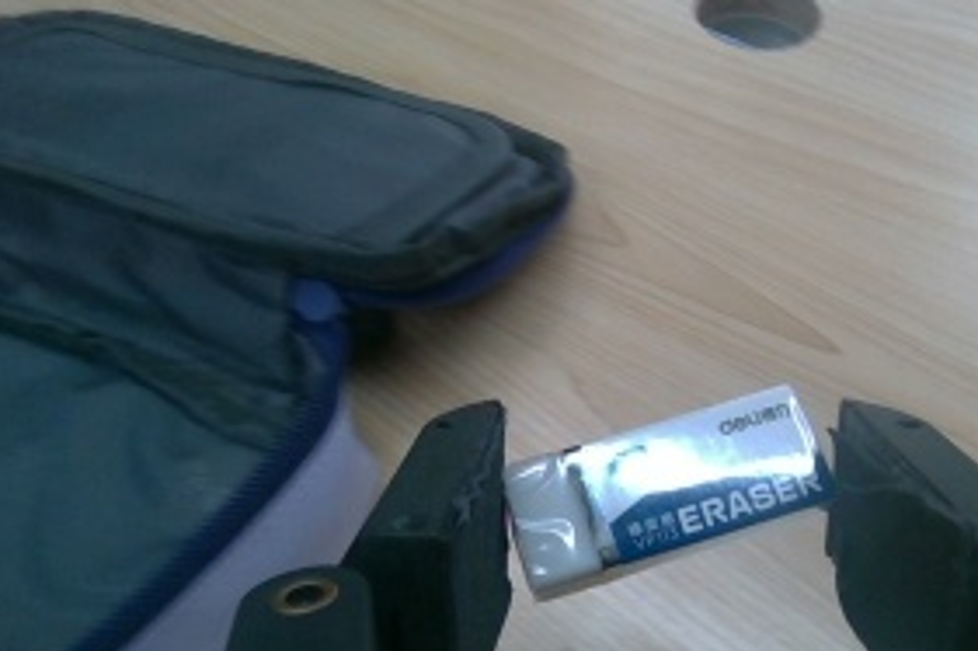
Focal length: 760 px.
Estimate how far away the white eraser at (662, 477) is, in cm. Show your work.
Real size ≈ 1.7 cm
Edge pixels: (648, 427), (683, 547)
Apparent size = √((683 − 648)² + (547 − 427)²) = 125 px
Distance from the camera = focal length × real size ÷ apparent size = 760 × 1.7 ÷ 125 = 10.3 cm
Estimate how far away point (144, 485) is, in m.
0.18
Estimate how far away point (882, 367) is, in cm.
21.1
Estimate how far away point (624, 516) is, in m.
0.10
